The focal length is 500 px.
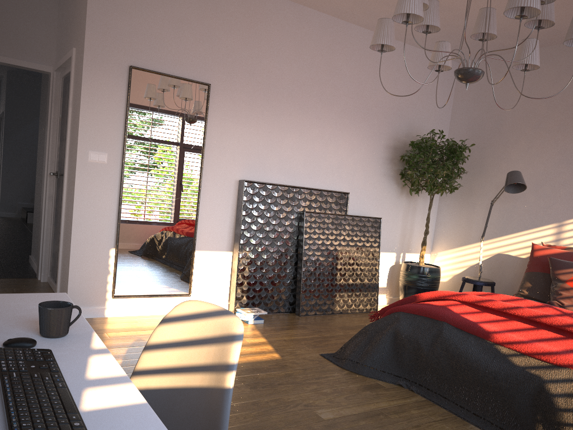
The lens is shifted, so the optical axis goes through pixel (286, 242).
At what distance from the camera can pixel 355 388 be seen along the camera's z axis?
3.13 metres

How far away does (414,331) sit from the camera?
3.27 metres

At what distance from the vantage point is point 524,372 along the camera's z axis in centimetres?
265

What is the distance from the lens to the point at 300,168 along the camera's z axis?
16.0ft

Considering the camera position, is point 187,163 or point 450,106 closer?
point 187,163

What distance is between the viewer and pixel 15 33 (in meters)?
4.66

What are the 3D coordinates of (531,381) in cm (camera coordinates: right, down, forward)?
(128, 72, 259)

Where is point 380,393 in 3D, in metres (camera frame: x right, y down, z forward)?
(0.59, 0.95, 3.11)

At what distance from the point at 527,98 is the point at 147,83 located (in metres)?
3.80

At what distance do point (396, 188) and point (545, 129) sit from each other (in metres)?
1.59

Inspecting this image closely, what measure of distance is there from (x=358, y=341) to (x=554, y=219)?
2.64 metres

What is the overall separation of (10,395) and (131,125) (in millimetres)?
3358

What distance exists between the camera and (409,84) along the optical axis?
18.0 feet

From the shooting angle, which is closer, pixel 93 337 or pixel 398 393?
pixel 93 337

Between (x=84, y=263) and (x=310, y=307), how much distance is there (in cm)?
211

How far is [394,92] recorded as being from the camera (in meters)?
5.39

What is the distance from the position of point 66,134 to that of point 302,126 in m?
2.18

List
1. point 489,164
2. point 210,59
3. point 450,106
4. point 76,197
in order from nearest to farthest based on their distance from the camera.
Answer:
point 76,197 → point 210,59 → point 489,164 → point 450,106

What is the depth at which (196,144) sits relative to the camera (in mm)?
4252

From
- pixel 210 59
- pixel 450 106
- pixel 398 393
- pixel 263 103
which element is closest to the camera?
pixel 398 393

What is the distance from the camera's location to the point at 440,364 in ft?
10.0

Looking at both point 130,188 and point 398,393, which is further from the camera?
point 130,188

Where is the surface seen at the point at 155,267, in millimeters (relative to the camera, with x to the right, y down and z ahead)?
(-1116, 218, 4212)
